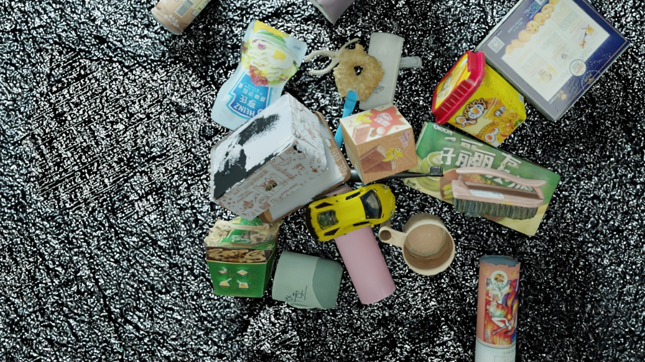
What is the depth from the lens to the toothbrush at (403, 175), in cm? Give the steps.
Edge pixels: (350, 175), (443, 173)
Real size across the line of sight ~ 15.2 cm
Size in pixels = sqrt((443 - 350)**2 + (175 - 173)**2) = 93 px
Focal length ~ 570 px
Distance = focal length * real size / size in pixels = 570 * 15.2 / 93 = 93.2 cm
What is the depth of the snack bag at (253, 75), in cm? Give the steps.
Edge pixels: (281, 31), (233, 130)
Real size across the line of sight ~ 18.7 cm
Size in pixels = sqrt((281 - 233)**2 + (130 - 31)**2) = 110 px
Distance = focal length * real size / size in pixels = 570 * 18.7 / 110 = 96.9 cm
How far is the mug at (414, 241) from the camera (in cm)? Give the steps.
Edge pixels: (382, 224), (436, 274)
Real size across the line of sight ~ 12.2 cm
Size in pixels = sqrt((436 - 382)**2 + (274 - 224)**2) = 74 px
Distance = focal length * real size / size in pixels = 570 * 12.2 / 74 = 94.0 cm
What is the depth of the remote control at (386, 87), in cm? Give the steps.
Edge pixels: (385, 32), (372, 108)
Real size across the line of sight ~ 13.0 cm
Size in pixels = sqrt((385 - 372)**2 + (108 - 32)**2) = 77 px
Distance = focal length * real size / size in pixels = 570 * 13.0 / 77 = 96.2 cm
